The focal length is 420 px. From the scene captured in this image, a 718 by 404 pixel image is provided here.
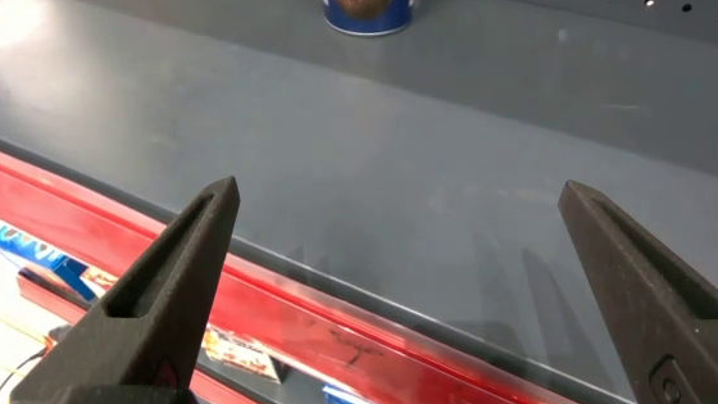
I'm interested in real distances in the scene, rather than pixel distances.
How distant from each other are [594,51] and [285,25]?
0.710 feet

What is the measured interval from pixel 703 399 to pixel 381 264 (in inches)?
4.82

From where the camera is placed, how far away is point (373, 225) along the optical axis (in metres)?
0.19

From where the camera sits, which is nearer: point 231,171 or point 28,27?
point 231,171

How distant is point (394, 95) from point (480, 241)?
0.356 feet

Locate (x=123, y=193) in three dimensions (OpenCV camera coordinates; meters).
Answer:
(-0.116, -0.004, 0.209)

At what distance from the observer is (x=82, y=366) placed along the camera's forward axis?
0.07 meters

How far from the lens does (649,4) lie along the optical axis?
1.009 ft

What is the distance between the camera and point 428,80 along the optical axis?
0.26 meters

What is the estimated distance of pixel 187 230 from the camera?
0.10 metres

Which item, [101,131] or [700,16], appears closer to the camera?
[101,131]

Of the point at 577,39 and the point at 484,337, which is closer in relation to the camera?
the point at 484,337

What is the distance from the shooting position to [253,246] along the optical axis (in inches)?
7.37

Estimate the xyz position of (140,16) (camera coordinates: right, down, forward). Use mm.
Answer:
(-156, -133, 302)

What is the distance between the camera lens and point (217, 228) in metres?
0.11

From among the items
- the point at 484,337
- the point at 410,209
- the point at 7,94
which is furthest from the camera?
the point at 7,94

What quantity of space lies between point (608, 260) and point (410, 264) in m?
0.09

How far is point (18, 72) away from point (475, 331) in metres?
0.31

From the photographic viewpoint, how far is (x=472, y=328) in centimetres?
16.3

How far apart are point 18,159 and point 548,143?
28.5cm

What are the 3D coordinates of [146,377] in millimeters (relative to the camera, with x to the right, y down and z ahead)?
(-36, 30, 71)

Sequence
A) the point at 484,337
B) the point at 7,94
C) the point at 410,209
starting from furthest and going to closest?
1. the point at 7,94
2. the point at 410,209
3. the point at 484,337

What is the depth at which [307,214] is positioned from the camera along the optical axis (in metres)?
0.20
